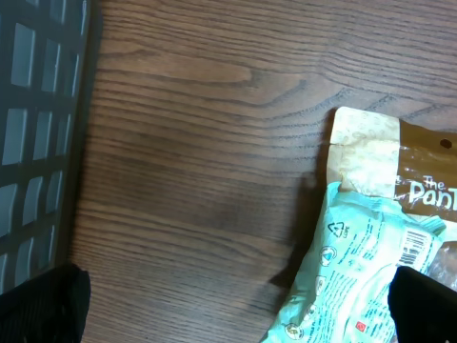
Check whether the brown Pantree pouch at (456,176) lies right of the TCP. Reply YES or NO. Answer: YES
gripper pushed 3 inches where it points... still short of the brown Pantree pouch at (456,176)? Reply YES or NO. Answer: YES
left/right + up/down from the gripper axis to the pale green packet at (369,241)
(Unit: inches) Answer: 3.2 inches right; 1.7 inches down
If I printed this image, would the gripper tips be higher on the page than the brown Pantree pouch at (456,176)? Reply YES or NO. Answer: NO
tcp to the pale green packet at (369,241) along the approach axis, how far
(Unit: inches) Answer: 2.9 inches
